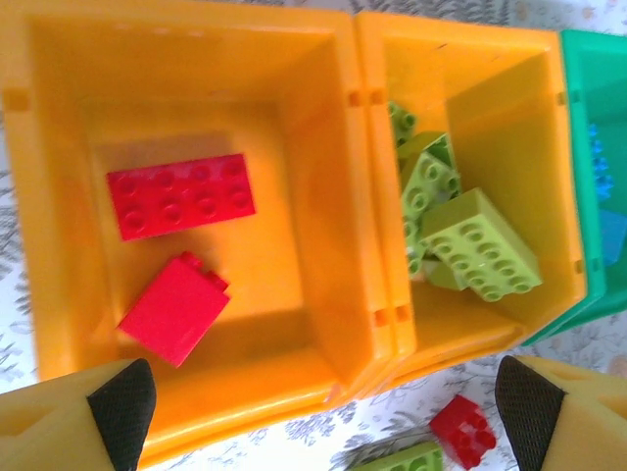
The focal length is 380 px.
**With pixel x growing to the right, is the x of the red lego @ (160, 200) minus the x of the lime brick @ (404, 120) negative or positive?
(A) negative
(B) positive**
A

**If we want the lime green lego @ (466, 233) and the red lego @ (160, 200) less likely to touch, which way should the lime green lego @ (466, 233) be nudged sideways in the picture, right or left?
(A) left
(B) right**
B

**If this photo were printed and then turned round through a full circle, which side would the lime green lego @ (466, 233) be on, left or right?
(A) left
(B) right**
B

